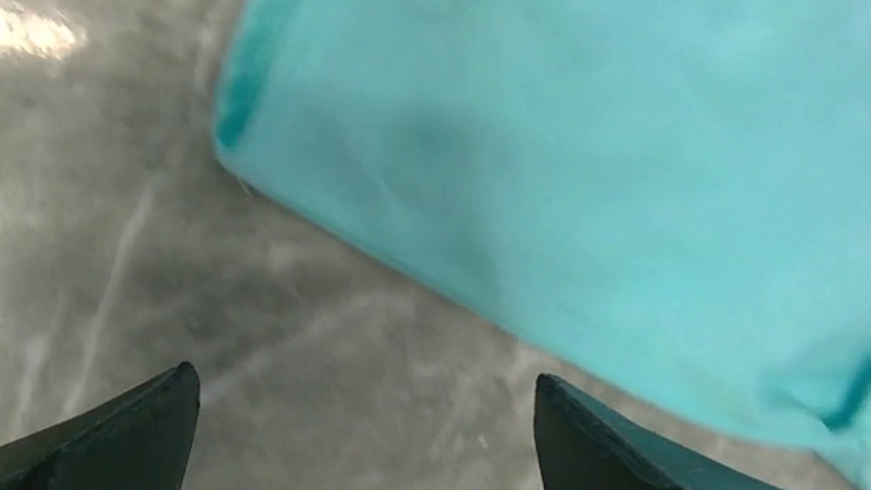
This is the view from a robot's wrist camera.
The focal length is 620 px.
How far ahead of the fingertips, along the gripper's axis, is the cloth at <619, 136>? -> 115 millimetres
How much left-right adjustment before the fingers are lined up with the cloth at <619, 136>? -> 89 millimetres to the right
